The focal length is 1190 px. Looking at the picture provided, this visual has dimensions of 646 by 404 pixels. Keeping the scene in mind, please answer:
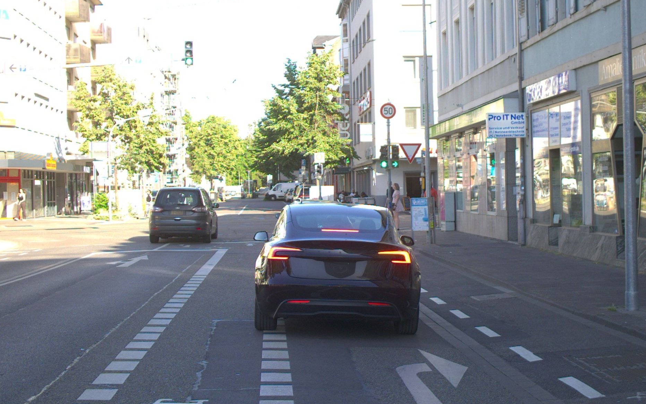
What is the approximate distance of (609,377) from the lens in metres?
9.94

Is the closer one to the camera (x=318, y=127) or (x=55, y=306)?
(x=55, y=306)

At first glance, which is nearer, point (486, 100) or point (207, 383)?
point (207, 383)

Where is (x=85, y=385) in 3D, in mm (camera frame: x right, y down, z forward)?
(-1953, 1502, 9801)

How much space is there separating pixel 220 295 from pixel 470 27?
22.5m

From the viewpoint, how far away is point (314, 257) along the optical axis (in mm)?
12394

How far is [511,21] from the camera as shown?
32.1 metres

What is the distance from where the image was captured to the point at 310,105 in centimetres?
7657

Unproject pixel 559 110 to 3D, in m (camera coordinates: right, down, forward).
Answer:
(5.32, -2.03, 26.78)

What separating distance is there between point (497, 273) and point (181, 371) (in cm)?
1158

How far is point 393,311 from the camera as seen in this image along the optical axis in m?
12.2

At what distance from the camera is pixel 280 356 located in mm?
11508

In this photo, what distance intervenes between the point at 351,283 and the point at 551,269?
10.5m

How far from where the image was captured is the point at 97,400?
29.6 ft

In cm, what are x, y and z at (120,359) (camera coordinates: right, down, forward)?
(-190, 147, 1118)

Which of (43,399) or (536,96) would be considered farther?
(536,96)

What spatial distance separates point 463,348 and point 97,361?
3856mm

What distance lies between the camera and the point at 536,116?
94.9 feet

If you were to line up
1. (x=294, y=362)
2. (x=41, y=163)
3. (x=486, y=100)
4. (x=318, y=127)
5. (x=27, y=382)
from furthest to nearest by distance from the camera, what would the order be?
(x=318, y=127), (x=41, y=163), (x=486, y=100), (x=294, y=362), (x=27, y=382)

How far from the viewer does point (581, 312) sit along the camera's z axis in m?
14.8

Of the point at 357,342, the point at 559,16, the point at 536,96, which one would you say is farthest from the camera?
the point at 536,96

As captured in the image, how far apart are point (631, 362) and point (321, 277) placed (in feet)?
10.3

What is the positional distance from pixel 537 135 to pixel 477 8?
31.7 feet
